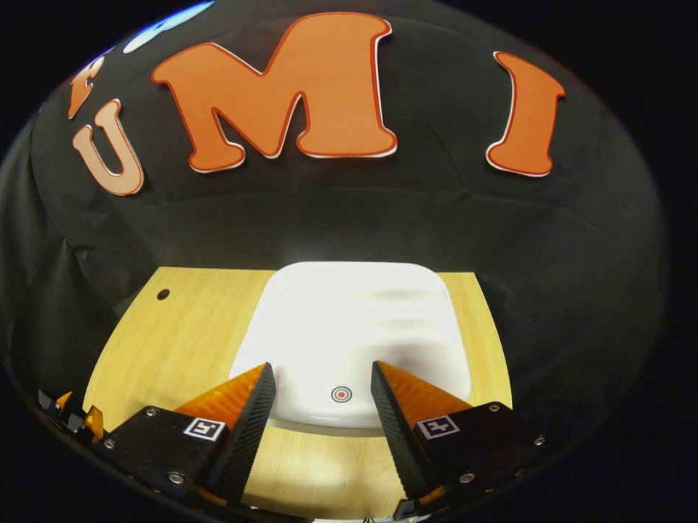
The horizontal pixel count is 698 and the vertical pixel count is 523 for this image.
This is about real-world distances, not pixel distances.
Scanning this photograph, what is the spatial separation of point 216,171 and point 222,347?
41.4 centimetres

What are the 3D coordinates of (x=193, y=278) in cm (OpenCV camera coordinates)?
(-46.5, 5.7, 58.8)

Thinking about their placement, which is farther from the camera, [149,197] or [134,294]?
[134,294]

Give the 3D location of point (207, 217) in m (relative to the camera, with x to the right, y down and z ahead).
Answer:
(-0.298, -0.110, 0.423)

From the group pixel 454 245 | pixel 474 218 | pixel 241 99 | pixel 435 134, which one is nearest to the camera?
pixel 241 99

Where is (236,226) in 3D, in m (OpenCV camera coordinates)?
(-0.236, -0.085, 0.448)

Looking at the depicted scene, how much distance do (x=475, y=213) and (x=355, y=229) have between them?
0.238 meters

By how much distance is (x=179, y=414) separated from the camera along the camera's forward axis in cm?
5.5

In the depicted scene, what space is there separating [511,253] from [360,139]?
1.484 feet

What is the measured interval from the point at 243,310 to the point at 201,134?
1.461ft

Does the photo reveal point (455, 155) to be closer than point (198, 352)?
Yes

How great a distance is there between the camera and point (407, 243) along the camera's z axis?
0.470 meters

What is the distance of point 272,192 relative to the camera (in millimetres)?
367

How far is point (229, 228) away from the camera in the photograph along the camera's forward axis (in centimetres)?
45.1

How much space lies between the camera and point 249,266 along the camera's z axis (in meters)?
0.587

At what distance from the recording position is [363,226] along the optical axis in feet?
1.430

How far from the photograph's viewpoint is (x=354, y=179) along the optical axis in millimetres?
344

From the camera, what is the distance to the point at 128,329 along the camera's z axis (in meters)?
0.416

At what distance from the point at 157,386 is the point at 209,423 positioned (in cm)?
51.4

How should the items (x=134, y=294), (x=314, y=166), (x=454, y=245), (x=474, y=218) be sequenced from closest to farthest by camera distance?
(x=314, y=166)
(x=474, y=218)
(x=454, y=245)
(x=134, y=294)

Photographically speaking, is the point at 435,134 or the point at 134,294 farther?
the point at 134,294

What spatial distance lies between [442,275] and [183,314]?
69.1 centimetres

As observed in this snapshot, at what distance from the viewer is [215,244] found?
0.506 meters
